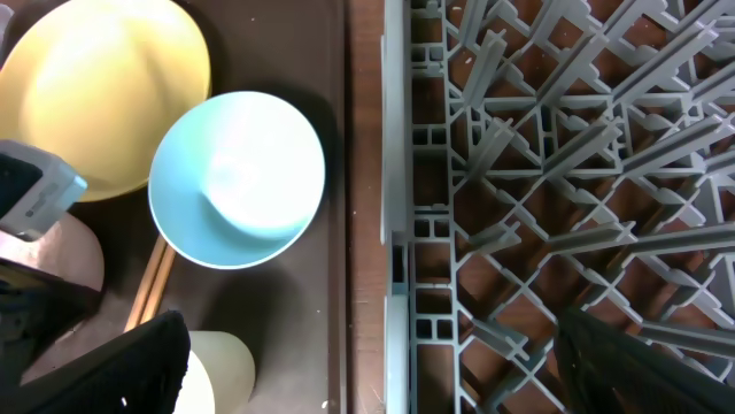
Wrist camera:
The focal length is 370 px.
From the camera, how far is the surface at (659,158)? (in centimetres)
22.2
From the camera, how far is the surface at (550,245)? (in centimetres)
24.6
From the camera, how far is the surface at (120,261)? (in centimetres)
28.5
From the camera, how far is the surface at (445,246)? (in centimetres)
25.9
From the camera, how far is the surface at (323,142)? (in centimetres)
29.1
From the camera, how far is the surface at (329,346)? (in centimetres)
25.9
